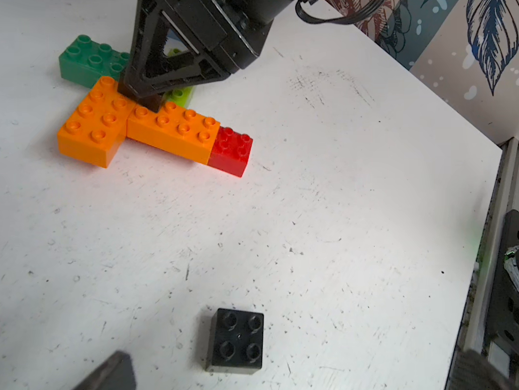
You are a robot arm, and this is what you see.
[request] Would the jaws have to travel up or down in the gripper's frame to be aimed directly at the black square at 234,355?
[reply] Down.
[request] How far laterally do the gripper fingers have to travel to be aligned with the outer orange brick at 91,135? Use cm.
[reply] Left 13.5 cm.
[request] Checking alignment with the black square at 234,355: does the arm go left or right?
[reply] Left.
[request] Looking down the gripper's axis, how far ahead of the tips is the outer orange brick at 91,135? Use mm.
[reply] 146 mm.
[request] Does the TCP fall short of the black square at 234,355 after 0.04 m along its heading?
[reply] Yes.
